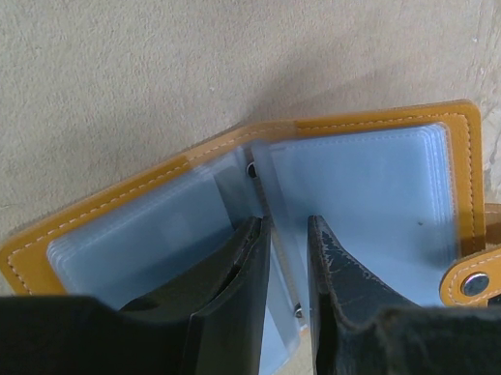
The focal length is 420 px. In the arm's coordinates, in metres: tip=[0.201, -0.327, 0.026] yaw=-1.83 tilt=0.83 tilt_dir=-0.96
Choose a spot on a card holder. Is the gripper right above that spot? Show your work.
Card holder: pixel (378, 170)
Where the gripper would land: (283, 223)
Error right in the picture: about 0.021 m
Error up in the picture: about 0.022 m
Picture right, in the arm's axes = (cos(yaw), sin(yaw)) = (cos(-1.83), sin(-1.83)) = (-0.256, -0.967)
Picture up, in the arm's axes = (-sin(yaw), cos(yaw)) = (0.967, -0.256)
Move = error right * picture right + error up * picture up = 0.021 * (-0.256, -0.967) + 0.022 * (0.967, -0.256) = (0.016, -0.026) m
Goal = tip + move = (0.201, -0.327) + (0.016, -0.026) = (0.217, -0.353) m
Distance to move = sqrt(0.016^2 + (-0.026)^2) = 0.031 m
Lined up (within 0.02 m)? 0.031 >= 0.02, so no
